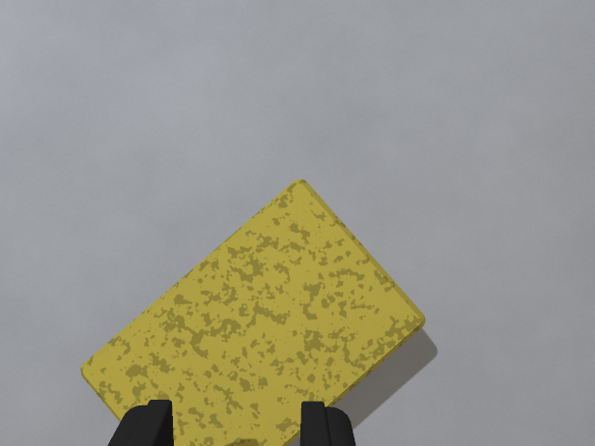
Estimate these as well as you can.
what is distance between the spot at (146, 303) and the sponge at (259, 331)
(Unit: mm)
62 mm

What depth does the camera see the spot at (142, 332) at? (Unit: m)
0.149 m

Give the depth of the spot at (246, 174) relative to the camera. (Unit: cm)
18.5 cm

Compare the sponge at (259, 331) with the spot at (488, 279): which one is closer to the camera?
the sponge at (259, 331)

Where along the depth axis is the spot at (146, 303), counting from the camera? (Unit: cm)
18.3 cm

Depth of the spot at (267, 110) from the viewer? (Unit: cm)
18.6 cm

